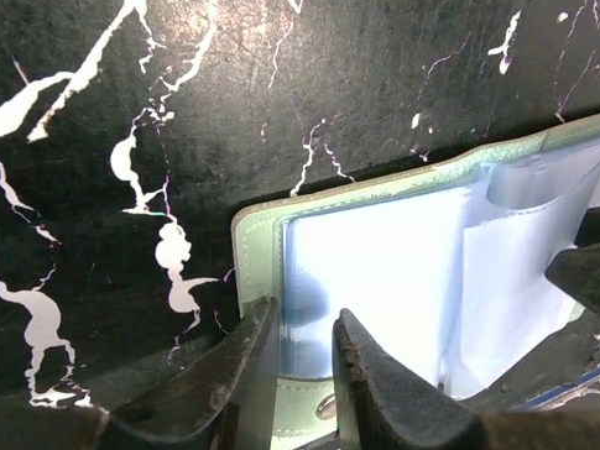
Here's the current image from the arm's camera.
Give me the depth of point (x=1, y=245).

11.0 centimetres.

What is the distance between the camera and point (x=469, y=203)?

16.3 centimetres.

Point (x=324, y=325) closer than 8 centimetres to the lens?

No.

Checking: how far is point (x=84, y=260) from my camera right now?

12.0 centimetres.

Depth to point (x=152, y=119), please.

11.0 centimetres.

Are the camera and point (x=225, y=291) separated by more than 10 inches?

No.

